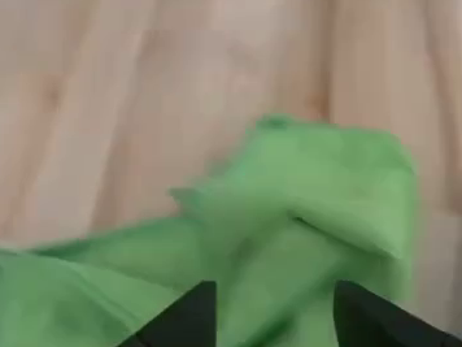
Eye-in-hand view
Estimate how far the green cloth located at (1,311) sits to the left or right of the gripper tips. Left 138 mm
vertical offset, wrist-cam image, gripper line to the green cloth Down 64 mm
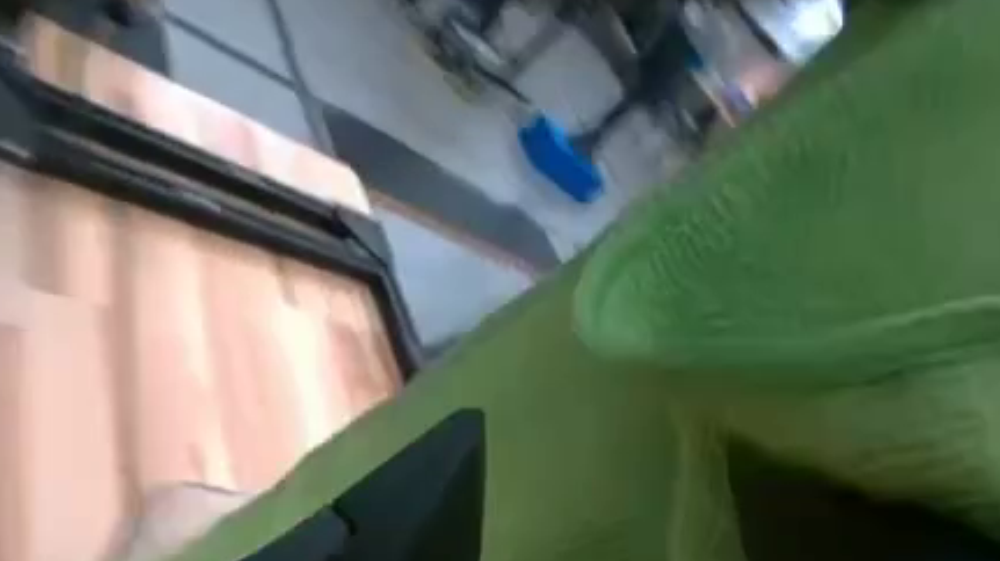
Estimate how far the green cloth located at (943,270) sits to the left or right of the gripper tips. Right 38 mm
vertical offset, wrist-cam image, gripper line to the green cloth Up 28 mm
